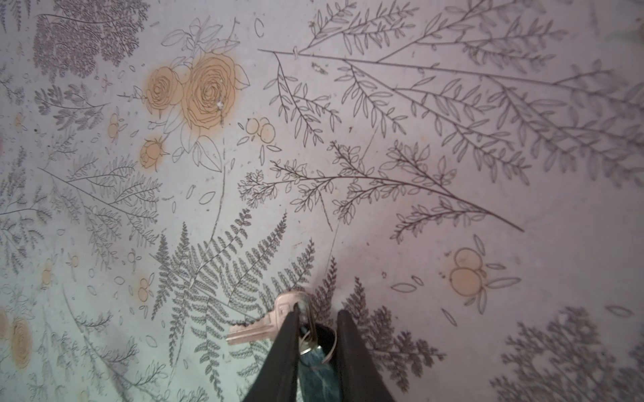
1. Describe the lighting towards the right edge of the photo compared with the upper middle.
darker and more shadowed
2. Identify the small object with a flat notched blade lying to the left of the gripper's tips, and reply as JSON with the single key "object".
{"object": "key"}
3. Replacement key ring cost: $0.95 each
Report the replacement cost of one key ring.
$0.95
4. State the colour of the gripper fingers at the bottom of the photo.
black
5. Which is closer to the camera if you compare the surface at <536, 78> and the silver key near <254, 331>?
The surface at <536, 78>.
